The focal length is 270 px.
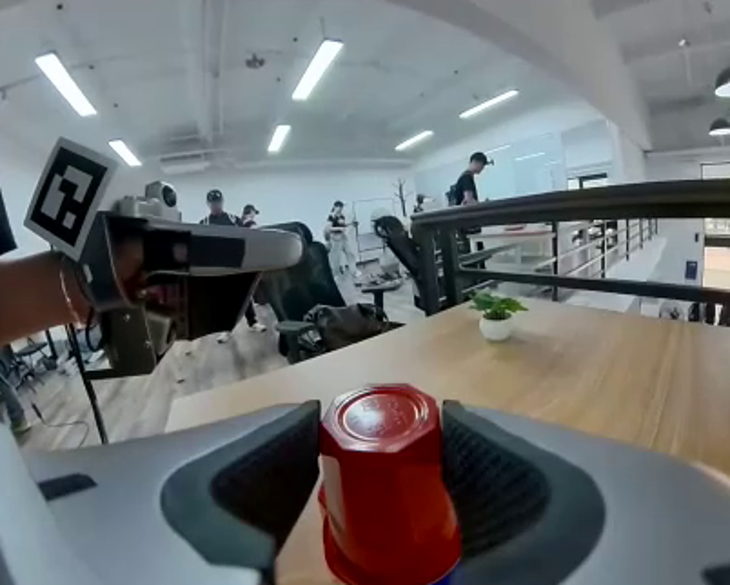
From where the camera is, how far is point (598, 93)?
2.021 m

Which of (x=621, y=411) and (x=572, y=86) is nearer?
(x=621, y=411)

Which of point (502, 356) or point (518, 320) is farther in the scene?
point (518, 320)

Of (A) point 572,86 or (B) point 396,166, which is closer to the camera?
(A) point 572,86

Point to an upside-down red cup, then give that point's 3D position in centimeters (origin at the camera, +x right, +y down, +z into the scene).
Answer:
(385,480), at (0.7, 6.7, 8.8)

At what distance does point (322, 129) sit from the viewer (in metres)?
5.328

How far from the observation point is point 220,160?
5.021m

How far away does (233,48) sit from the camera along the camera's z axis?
253.0 centimetres

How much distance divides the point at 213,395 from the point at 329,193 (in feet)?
19.659

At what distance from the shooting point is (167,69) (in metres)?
2.566

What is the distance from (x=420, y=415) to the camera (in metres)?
0.100

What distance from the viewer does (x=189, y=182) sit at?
492.0cm

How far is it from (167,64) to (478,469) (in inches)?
182.53

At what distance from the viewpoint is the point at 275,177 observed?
216.12 inches

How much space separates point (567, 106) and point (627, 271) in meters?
3.022

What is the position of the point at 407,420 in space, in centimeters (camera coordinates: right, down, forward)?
(1.6, 4.9, 9.9)

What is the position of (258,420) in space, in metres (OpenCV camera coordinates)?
(-0.033, 0.039, 0.079)

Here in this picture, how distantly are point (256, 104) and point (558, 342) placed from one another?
5.317 metres
